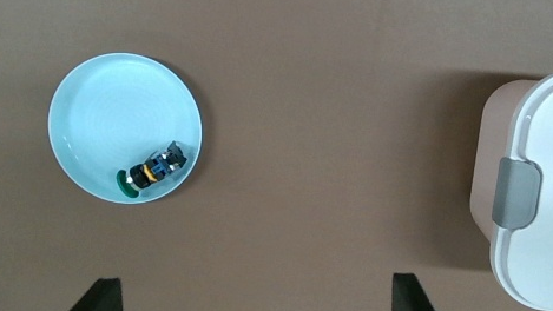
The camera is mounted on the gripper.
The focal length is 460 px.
To close up the space between the gripper and the small blue-bodied switch, which way should the gripper move sideways?
left
Hey, the gripper's getting a bit close to the light blue plate near (110, 107) — which way should it scoot sideways to line up?
left
Down or up in the picture: which way must the small blue-bodied switch go to end up at the light blue plate near (110, 107)?
up
With a forward move of 0.27m, do the fingertips end up short of where they'd be level with the light blue plate near (110, 107)?
yes
